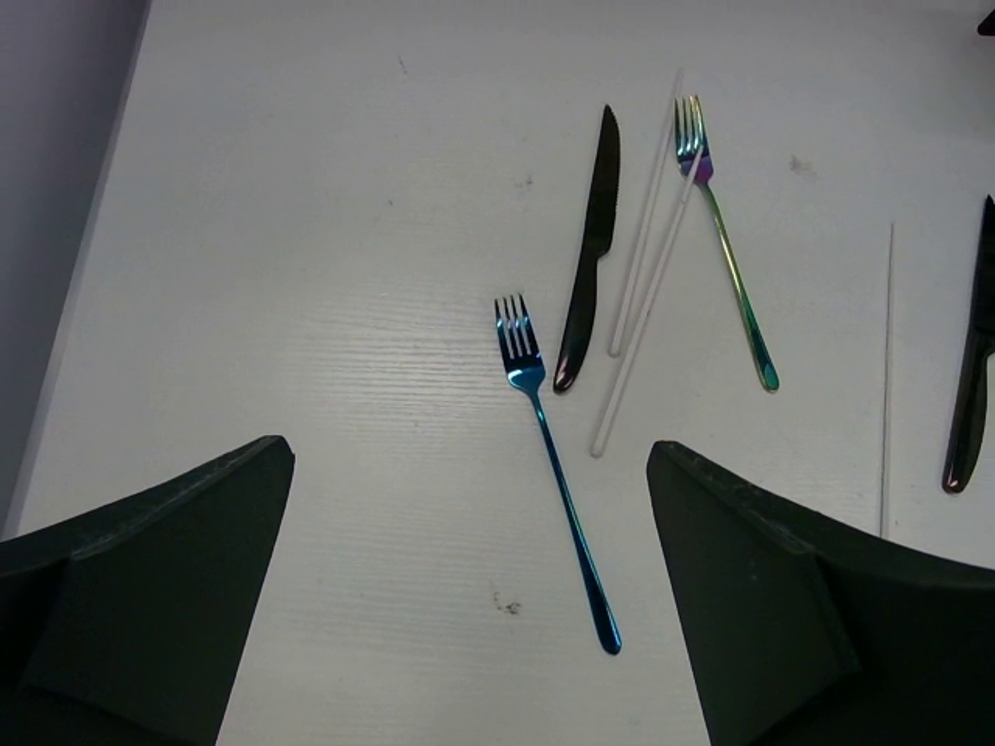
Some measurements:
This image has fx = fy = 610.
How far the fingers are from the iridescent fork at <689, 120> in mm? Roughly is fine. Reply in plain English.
The iridescent fork at <689, 120> is 374 mm away.

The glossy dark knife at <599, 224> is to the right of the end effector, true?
yes

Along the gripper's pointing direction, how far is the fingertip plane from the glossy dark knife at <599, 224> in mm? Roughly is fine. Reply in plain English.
I'd say 255 mm.

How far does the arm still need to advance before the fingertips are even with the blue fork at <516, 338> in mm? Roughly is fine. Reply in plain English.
The blue fork at <516, 338> is 180 mm ahead.

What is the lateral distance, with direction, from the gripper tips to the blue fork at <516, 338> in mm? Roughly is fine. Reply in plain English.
20 mm right to line up with the blue fork at <516, 338>.

